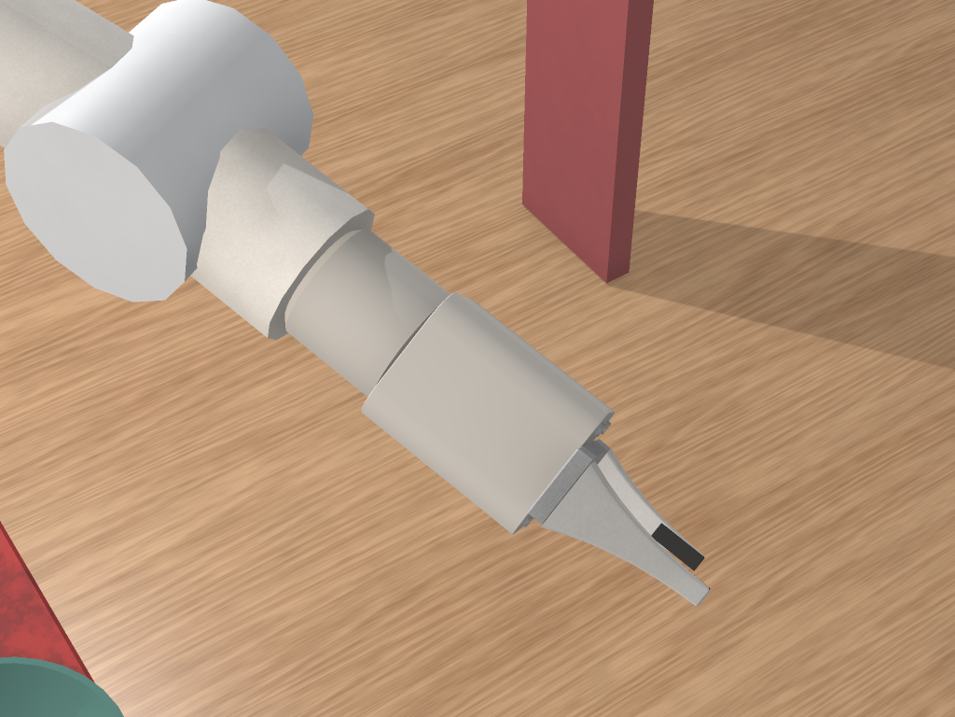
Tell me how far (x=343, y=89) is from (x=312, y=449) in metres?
0.694

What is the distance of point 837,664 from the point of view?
1.621 m

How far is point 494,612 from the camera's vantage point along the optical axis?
1.666m

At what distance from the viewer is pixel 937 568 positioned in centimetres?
170.6

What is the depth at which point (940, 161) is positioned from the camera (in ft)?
7.178

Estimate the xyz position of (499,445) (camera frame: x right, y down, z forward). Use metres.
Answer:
(0.007, 0.027, 0.483)

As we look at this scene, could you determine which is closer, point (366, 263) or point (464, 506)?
point (366, 263)

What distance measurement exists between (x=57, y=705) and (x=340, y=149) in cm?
161.8

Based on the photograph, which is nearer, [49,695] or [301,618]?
[49,695]

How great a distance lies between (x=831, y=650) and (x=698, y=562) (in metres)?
1.141

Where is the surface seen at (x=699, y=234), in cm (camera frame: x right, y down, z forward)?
(29.4, -16.3, 208.3)

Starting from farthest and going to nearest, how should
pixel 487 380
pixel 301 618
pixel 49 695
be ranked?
1. pixel 301 618
2. pixel 49 695
3. pixel 487 380

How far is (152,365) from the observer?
6.295 feet

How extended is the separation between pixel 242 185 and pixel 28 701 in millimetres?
271

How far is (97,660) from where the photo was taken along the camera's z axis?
1626 millimetres

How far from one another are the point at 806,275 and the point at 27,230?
1023 millimetres

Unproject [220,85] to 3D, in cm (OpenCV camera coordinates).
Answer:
(-8.3, -8.8, 51.1)

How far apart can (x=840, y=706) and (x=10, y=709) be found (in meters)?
1.107

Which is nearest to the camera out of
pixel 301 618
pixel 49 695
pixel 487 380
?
pixel 487 380

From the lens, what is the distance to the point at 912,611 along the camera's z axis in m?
1.667

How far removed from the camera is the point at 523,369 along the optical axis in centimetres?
48.4

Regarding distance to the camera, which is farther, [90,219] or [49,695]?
[49,695]

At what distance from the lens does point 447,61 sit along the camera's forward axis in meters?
2.355
